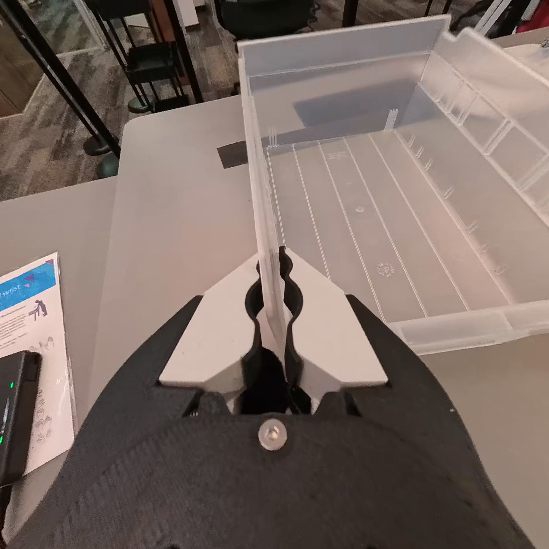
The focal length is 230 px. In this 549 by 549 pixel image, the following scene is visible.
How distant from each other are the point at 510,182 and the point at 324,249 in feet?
0.512

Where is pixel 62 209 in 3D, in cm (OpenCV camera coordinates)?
(-37.8, -11.6, 41.0)

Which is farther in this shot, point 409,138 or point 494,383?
point 409,138

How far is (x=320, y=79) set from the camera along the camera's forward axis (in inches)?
9.99

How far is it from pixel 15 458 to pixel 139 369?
0.305m

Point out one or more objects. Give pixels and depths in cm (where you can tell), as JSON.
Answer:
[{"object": "table", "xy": [178, 237], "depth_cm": 25.3}, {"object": "clear bin", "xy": [416, 237]}]

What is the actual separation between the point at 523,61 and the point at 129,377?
62.8 centimetres

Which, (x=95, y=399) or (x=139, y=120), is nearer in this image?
(x=95, y=399)

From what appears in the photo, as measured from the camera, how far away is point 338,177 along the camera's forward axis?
28.2 cm

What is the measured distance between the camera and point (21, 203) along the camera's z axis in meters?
0.427

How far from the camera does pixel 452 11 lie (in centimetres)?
244.5

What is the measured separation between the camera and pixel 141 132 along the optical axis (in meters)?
0.362

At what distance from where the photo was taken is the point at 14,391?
0.246m

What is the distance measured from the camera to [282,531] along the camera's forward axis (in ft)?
0.123

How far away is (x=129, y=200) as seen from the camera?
28.8cm

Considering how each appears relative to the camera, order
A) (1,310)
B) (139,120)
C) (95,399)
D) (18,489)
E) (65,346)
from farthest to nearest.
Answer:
(139,120) → (1,310) → (65,346) → (18,489) → (95,399)

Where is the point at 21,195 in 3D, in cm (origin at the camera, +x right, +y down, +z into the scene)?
(-165.5, -51.5, 150.5)

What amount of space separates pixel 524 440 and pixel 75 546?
9.07 inches
